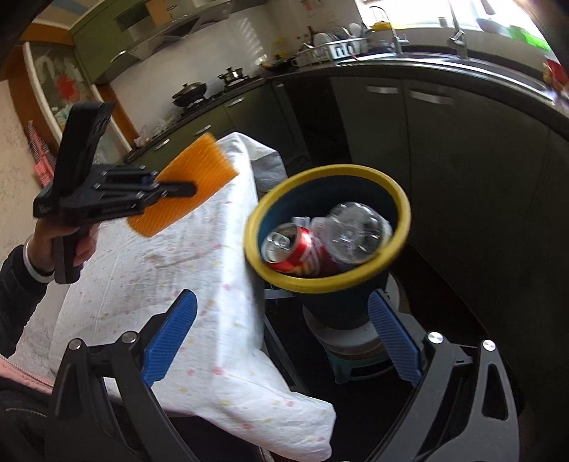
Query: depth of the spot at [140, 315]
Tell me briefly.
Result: The camera is 0.216 meters from the spot at [140, 315].
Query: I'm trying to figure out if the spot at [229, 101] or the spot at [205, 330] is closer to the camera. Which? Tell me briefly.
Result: The spot at [205, 330] sits closer.
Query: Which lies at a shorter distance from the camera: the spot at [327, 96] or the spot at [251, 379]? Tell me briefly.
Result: Should be the spot at [251, 379].
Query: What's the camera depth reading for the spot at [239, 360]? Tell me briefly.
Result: Close to 0.161 meters.
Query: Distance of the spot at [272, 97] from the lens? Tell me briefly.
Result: Somewhere near 1.435 meters.
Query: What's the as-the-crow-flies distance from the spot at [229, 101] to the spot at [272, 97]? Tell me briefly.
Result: ~0.331 meters
